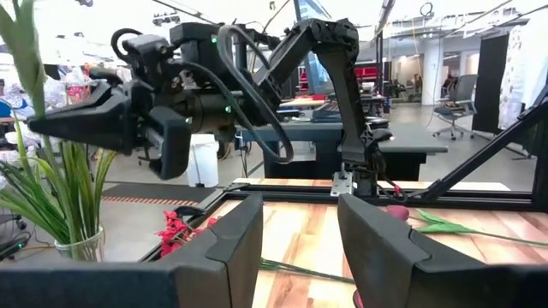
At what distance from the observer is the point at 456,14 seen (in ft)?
14.491

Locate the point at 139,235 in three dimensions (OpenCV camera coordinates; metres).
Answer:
(-1.127, 0.655, 2.271)

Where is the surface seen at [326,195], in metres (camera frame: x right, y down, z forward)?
(0.123, 0.096, 0.683)

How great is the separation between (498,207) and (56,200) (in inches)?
30.05

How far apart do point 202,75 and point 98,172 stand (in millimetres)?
162

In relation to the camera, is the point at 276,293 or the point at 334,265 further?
the point at 334,265

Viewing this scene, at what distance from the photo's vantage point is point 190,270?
0.040 m

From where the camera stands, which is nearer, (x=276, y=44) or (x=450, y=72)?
(x=276, y=44)

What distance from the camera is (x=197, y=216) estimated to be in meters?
0.614

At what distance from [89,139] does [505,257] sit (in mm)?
600

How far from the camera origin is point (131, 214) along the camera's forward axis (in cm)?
269.1

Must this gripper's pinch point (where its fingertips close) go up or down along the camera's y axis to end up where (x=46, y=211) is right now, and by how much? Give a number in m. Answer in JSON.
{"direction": "down", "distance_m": 0.035}

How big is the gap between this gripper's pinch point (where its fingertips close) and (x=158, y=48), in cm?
23.3

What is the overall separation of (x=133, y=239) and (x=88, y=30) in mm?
4203

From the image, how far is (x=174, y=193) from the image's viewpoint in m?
3.159

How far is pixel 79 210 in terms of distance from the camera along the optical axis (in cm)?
29.5

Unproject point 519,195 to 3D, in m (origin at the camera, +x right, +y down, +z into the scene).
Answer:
(0.543, 0.088, 0.612)

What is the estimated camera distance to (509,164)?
3.166 m

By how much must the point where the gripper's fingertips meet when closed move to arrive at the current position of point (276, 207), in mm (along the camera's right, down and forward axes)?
(-11, 106, 567)

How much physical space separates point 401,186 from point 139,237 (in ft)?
7.121

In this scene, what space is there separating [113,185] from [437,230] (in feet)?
12.789

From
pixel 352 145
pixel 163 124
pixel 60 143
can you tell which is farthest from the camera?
pixel 352 145

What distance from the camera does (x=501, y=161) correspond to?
3304 mm

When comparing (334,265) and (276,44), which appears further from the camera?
(276,44)

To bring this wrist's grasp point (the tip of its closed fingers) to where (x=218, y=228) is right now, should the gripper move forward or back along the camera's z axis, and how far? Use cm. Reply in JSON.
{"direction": "back", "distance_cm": 3.6}

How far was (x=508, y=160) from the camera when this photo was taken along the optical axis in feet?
10.880

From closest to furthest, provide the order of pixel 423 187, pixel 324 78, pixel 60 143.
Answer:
1. pixel 60 143
2. pixel 423 187
3. pixel 324 78
